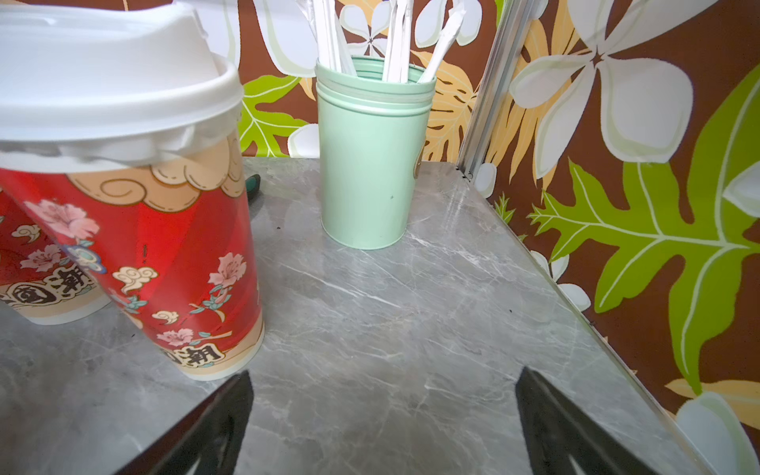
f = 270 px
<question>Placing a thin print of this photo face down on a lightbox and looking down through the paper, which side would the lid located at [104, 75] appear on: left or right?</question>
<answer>Right</answer>
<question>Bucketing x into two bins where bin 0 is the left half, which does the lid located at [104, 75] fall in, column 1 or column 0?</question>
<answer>Column 0</answer>
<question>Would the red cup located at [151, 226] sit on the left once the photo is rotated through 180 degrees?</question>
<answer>No</answer>
